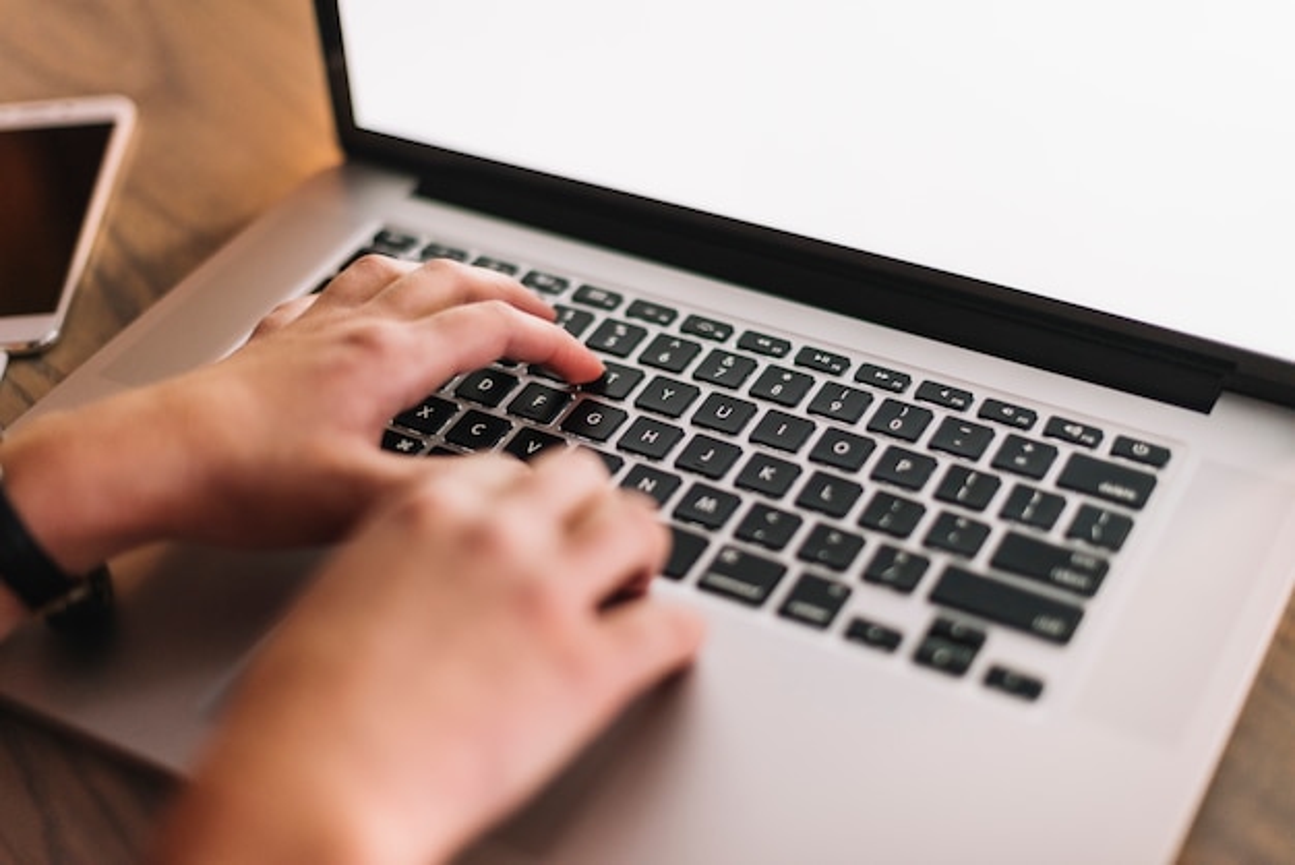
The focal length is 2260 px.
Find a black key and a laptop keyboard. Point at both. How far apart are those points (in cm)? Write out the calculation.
Black key: pixel (1006, 605), depth ≈ 62.1 cm
Laptop keyboard: pixel (816, 472), depth ≈ 66.8 cm
Offset in the image plane ≈ 6.0 cm
Depth offset = 66.8 − 62.1 = 4.7 cm
Distance = √(offset in the image plane² + depth offset²) = √(6.0² + 4.7²) = 7.6 cm
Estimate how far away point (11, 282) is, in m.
0.789
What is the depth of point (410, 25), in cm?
75.8
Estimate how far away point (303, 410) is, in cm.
64.4
